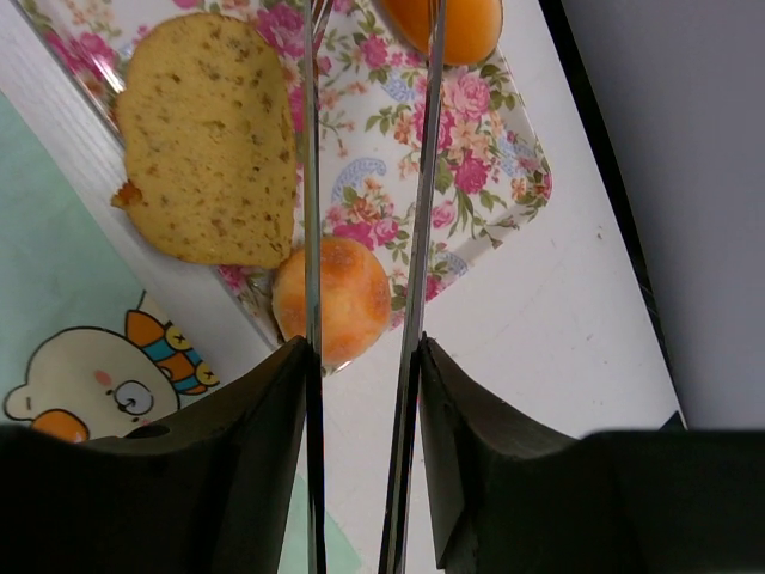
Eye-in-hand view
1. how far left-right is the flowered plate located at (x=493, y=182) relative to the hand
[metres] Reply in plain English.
Best guess: 0.079 m to the right.
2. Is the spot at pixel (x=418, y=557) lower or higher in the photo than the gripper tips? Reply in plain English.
The spot at pixel (x=418, y=557) is lower in the photo.
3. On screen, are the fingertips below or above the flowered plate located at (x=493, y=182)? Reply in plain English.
In the photo, the fingertips are below the flowered plate located at (x=493, y=182).
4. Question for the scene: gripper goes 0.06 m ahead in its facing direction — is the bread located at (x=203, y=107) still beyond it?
yes
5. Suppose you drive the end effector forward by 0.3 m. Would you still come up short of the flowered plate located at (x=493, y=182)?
no
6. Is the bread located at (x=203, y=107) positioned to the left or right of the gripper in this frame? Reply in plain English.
Left for the bread located at (x=203, y=107).
